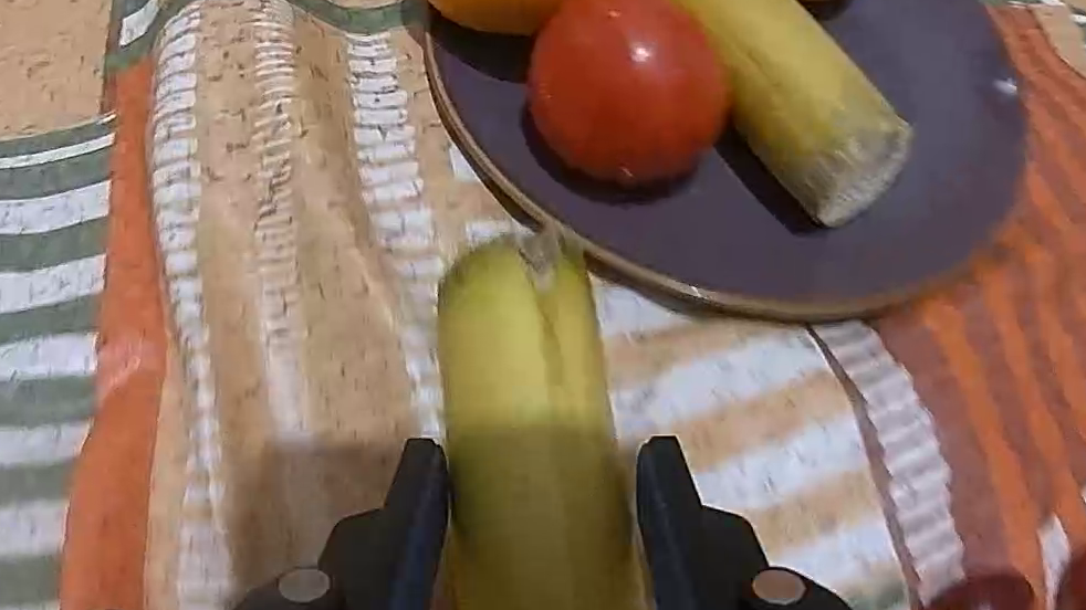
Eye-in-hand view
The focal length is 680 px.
[request] On the screen, which way vertically is the red tomato at pixel (x=628, y=84) from the dark purple plate at pixel (x=947, y=192)? Up or down?
[reply] up
[request] Taking the red tomato at pixel (x=628, y=84) as reference, does the dark purple plate at pixel (x=947, y=192) lie to the right or left of it in the picture?
[reply] right
[request] Does the red tomato at pixel (x=628, y=84) measure narrower than 33 mm? Reply YES or NO.
[reply] NO
